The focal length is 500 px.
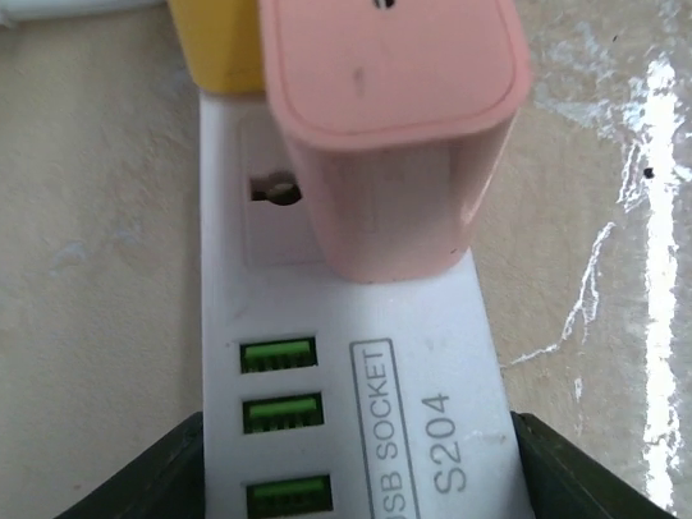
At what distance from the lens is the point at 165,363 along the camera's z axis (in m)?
0.154

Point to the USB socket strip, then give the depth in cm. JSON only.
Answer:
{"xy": [357, 381], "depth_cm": 8.1}

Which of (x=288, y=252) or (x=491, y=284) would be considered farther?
(x=491, y=284)

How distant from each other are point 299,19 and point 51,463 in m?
0.162

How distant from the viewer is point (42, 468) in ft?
0.514

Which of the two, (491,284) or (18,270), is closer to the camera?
(491,284)

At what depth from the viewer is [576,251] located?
0.449ft

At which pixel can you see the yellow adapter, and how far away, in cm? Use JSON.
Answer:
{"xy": [210, 23], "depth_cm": 8.8}

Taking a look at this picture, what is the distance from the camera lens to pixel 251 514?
2.90 inches

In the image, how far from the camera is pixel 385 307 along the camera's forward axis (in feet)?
0.283

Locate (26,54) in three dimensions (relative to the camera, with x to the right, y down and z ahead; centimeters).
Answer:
(-11.3, -7.2, 17.8)

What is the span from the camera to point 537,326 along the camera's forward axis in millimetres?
136

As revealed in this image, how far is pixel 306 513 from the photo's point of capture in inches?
2.88

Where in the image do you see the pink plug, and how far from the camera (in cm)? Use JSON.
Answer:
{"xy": [389, 100], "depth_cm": 4.9}

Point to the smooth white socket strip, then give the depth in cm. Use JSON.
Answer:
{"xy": [357, 343], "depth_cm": 8.4}

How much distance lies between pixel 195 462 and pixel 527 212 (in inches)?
4.28

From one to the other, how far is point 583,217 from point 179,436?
0.117 metres

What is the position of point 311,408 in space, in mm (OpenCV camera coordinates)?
(-6, 24, 80)

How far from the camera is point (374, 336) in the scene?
0.084 metres

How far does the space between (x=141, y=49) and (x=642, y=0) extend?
15.8cm
